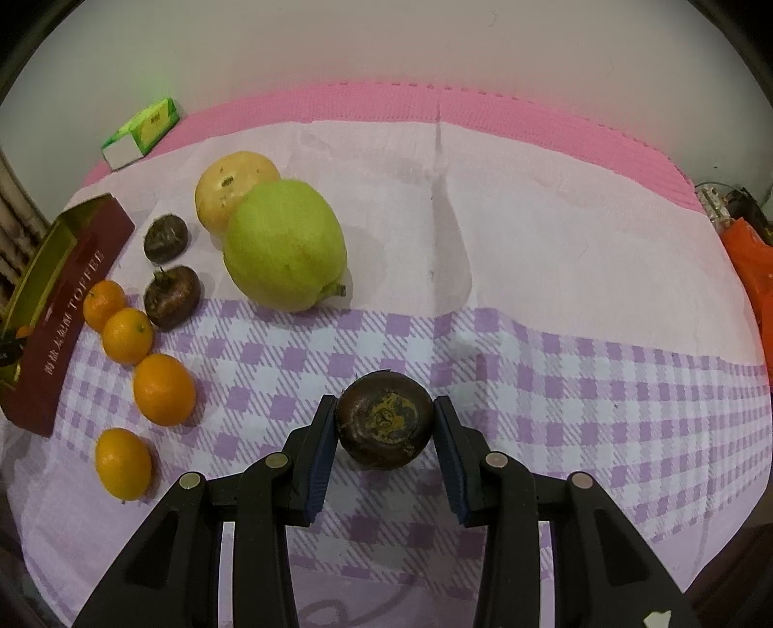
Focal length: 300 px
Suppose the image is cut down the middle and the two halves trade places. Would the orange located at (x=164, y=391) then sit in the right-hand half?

Yes.

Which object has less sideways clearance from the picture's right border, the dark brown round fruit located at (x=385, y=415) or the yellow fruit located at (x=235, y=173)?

The dark brown round fruit.

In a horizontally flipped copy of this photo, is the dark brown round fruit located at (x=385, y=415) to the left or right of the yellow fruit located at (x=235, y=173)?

Left.

